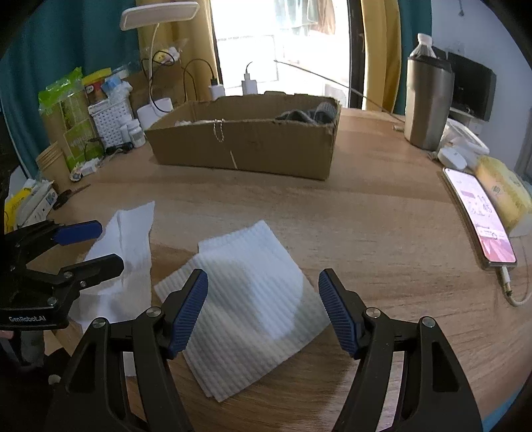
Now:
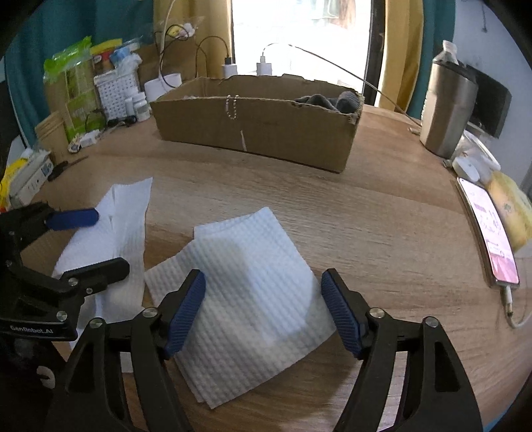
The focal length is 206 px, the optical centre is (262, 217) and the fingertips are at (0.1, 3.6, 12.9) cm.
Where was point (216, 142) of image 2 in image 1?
[209, 163]
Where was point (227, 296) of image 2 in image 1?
[229, 301]
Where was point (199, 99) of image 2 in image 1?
[189, 126]
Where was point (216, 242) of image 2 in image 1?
[218, 254]
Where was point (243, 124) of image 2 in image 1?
[232, 145]
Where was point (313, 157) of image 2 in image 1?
[298, 168]
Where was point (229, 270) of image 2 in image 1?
[230, 278]
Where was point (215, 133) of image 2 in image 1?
[207, 154]
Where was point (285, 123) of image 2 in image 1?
[268, 141]
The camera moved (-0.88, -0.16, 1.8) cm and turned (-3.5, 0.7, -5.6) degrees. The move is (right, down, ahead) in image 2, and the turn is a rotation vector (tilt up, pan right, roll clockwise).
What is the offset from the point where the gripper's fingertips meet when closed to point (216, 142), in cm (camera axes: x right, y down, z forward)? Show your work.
Match in image 1: (209, 163)
Lens distortion: small
Without the rotation = (209, 163) rotated by (3.5, -0.7, 5.6) degrees = (212, 144)
Disparity in x = 212 − 216 = -4 px, too small to triangulate
Depth by eye ≈ 23.2 cm
Right of the camera ≈ -5.5 cm
Down from the camera ≈ -9.0 cm
Offset = (right, down, depth) − fingertips = (-5.5, -9.0, 23.2) − (0.1, 3.6, 12.9) = (-5.6, -12.6, 10.3) cm
Would the fingertips close on that exact spot? no
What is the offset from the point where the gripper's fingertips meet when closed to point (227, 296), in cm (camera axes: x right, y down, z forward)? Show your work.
Match in image 1: (229, 301)
Lens distortion: too large to triangulate
Depth by eye ≈ 11.3 cm
Right of the camera ≈ -2.0 cm
Down from the camera ≈ 4.6 cm
Offset = (right, down, depth) − fingertips = (-2.0, 4.6, 11.3) − (0.1, 3.6, 12.9) = (-2.1, 1.0, -1.6) cm
Would the fingertips close on that exact spot? maybe
